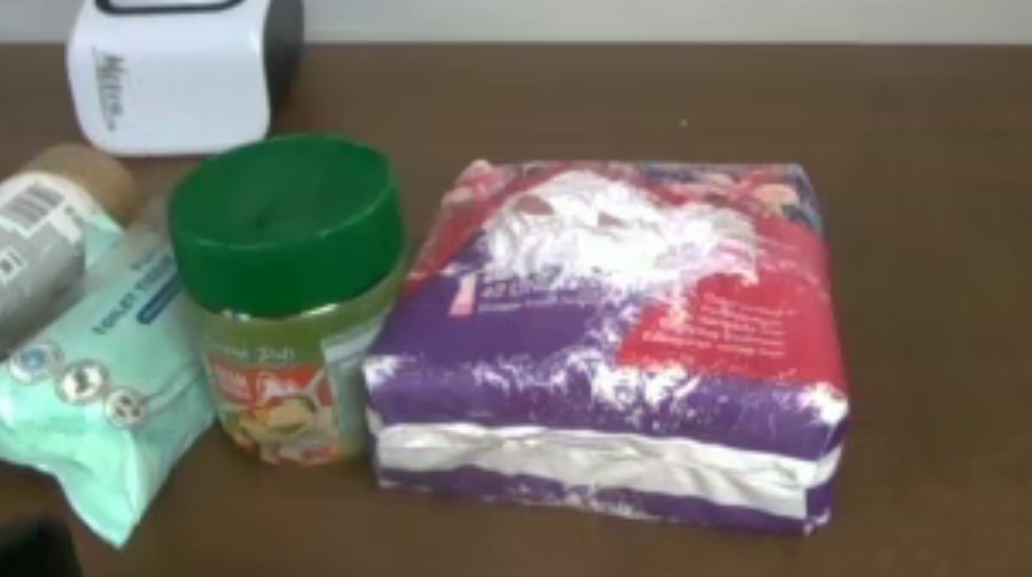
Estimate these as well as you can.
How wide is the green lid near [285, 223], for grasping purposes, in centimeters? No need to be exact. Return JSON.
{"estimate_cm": 6}
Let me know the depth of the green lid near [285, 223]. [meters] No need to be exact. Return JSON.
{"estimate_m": 0.31}
